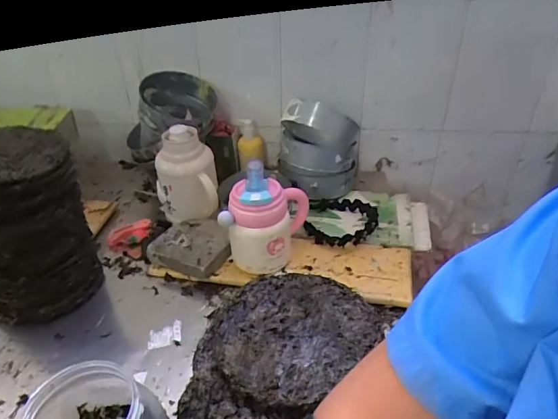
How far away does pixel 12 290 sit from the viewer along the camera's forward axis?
71.9 cm

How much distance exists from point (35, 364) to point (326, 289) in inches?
19.37

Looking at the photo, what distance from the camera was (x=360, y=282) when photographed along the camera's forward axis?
80.9 centimetres

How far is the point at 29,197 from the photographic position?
65.0 cm

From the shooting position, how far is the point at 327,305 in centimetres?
57.3

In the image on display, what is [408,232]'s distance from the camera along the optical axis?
2.996 feet

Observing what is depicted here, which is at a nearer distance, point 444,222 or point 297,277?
point 297,277

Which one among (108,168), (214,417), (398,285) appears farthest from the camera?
(108,168)

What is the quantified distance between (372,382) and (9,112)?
3.539 feet

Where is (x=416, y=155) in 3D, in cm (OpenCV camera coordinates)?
(34.3, -13.6, 111.2)

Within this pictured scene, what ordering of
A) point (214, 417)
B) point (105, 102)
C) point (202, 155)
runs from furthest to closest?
point (105, 102) > point (202, 155) > point (214, 417)

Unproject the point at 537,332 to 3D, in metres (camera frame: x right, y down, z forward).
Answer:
(0.138, 0.066, 0.241)

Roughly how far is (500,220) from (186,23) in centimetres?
93.6

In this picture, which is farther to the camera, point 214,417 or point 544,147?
point 544,147

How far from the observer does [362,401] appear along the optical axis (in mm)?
302

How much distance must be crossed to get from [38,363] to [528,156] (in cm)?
113.9

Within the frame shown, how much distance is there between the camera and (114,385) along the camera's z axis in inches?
19.65

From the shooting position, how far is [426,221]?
3.101 ft

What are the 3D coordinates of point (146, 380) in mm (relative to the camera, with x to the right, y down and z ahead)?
(-205, 262, 673)

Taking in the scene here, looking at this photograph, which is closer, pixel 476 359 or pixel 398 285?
pixel 476 359

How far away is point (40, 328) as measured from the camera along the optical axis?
757mm

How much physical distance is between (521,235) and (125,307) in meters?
0.681

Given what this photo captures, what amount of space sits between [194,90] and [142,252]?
0.379 metres
